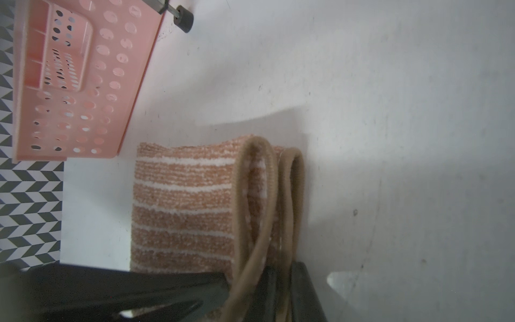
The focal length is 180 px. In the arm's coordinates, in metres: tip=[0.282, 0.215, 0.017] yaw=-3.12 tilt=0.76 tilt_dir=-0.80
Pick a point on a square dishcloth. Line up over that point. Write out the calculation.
Square dishcloth: at (184, 207)
Going straight down, the gripper lands at: (265, 268)
Gap right in the picture ≈ -0.038 m
Gap up in the picture ≈ 0.029 m
Picture right, in the arm's axes = (cos(yaw), sin(yaw)) = (cos(-3.12), sin(-3.12)) = (-1.000, -0.022)
Picture up, in the arm's axes = (-sin(yaw), cos(yaw)) = (0.022, -1.000)
Move = gap right · picture right + gap up · picture up = -0.038 · (-1.000, -0.022) + 0.029 · (0.022, -1.000) = (0.039, -0.028) m
Target = tip + move = (0.282, 0.215) + (0.039, -0.028) = (0.321, 0.187) m
Distance to move = √(0.039² + (-0.028)²) = 0.048 m
Already lined up (within 0.02 m)? 0.048 ≥ 0.02, so no
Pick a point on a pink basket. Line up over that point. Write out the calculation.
Pink basket: at (70, 83)
Going straight down, the gripper lands at: (265, 268)
Gap right in the picture ≈ -0.204 m
Gap up in the picture ≈ 0.130 m
Picture right, in the arm's axes = (cos(yaw), sin(yaw)) = (cos(-3.12), sin(-3.12)) = (-1.000, -0.022)
Picture up, in the arm's axes = (-sin(yaw), cos(yaw)) = (0.022, -1.000)
Move = gap right · picture right + gap up · picture up = -0.204 · (-1.000, -0.022) + 0.130 · (0.022, -1.000) = (0.207, -0.126) m
Target = tip + move = (0.282, 0.215) + (0.207, -0.126) = (0.489, 0.089) m
Distance to move = √(0.207² + (-0.126)²) = 0.242 m
Already lined up (within 0.02 m)? 0.242 ≥ 0.02, so no
